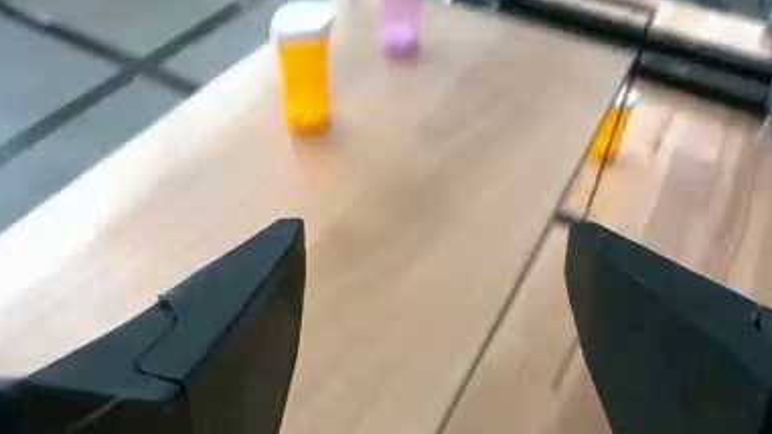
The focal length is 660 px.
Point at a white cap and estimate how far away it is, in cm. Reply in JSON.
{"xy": [300, 19], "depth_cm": 30.1}
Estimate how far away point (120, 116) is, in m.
1.89
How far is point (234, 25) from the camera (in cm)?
229.1
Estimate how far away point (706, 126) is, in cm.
58.6
